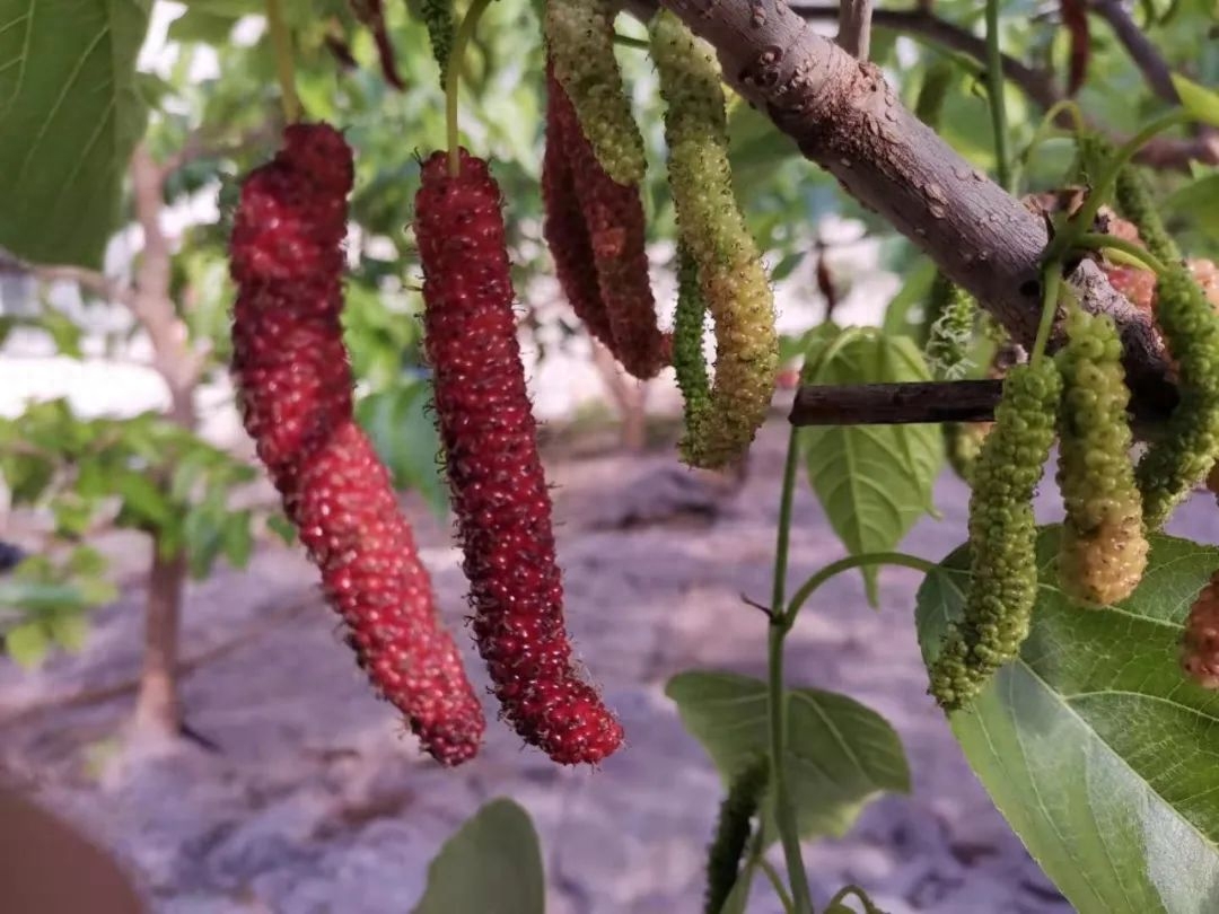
- Distance from the green mulberry fruit located at (x=717, y=246) to the unripe mulberry located at (x=332, y=441) in m? Just the number.
= 0.065
- What's the z-distance of the unripe mulberry located at (x=332, y=441) from the camera in m? Just the number.
= 0.222
- What's the depth of the spot at pixel (x=265, y=396) in this frame in m? Just the number.
= 0.218
